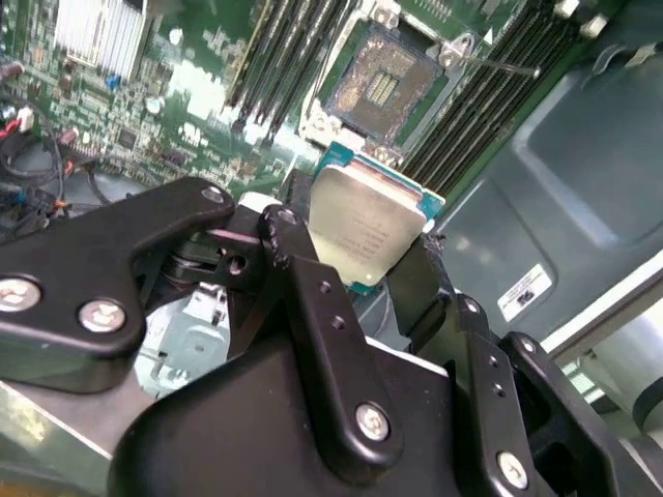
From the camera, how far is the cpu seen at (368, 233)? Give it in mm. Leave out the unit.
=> 148
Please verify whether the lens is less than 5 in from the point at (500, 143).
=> no
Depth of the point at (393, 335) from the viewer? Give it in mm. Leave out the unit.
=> 298
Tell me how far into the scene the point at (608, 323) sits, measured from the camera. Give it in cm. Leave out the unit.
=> 15.9
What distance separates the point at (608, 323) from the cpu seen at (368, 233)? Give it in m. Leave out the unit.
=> 0.102
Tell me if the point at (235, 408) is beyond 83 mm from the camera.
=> no
